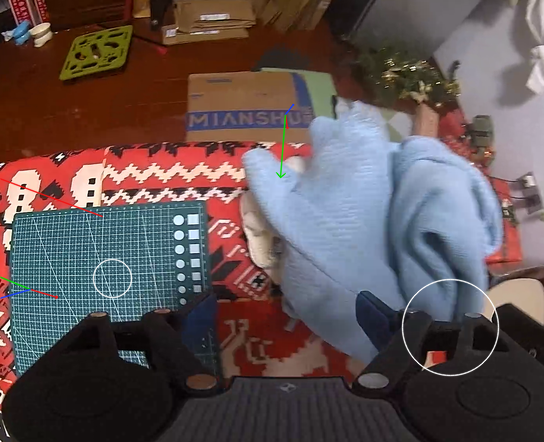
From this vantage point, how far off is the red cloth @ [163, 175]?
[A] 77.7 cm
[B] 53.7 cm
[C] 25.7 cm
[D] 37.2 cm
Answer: [D] 37.2 cm
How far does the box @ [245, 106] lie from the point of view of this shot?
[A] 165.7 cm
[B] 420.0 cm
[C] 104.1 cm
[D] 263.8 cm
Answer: [C] 104.1 cm
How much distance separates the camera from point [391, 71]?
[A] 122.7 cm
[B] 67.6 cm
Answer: [A] 122.7 cm
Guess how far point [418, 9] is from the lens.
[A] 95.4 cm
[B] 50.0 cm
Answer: [A] 95.4 cm
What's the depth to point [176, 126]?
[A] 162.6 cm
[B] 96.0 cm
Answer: [B] 96.0 cm
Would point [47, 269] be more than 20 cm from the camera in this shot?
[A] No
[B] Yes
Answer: [B] Yes
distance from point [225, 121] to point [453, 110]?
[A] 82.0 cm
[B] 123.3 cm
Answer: [B] 123.3 cm
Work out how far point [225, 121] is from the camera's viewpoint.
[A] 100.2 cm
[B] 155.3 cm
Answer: [A] 100.2 cm
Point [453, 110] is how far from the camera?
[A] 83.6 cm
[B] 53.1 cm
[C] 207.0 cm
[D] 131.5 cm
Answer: [D] 131.5 cm
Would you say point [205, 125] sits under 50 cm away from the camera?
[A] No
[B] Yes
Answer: [A] No
